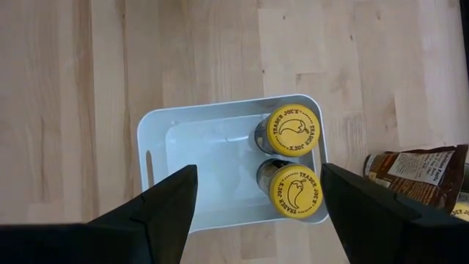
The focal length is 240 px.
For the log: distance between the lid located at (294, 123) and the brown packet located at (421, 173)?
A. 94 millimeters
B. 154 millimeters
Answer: B
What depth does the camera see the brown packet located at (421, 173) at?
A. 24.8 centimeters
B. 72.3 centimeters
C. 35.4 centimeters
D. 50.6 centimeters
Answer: A
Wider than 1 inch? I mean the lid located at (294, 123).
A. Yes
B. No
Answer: A
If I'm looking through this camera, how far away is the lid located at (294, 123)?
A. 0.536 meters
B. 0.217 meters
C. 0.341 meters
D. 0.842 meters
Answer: B
